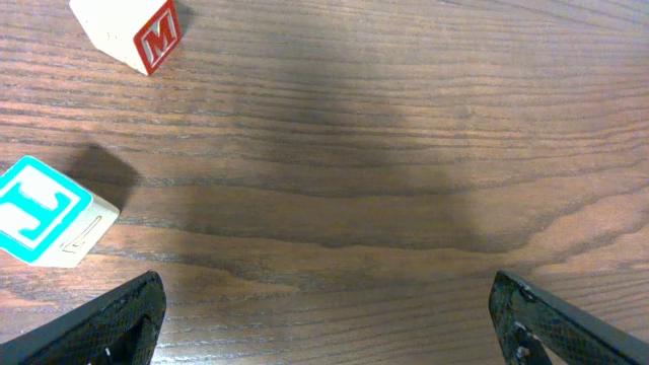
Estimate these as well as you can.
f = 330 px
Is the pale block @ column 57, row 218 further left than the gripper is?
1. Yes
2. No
1. Yes
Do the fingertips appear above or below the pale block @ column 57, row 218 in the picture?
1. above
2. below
2. below
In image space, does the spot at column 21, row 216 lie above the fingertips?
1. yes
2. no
1. yes
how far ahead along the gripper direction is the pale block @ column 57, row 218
2.8 centimeters
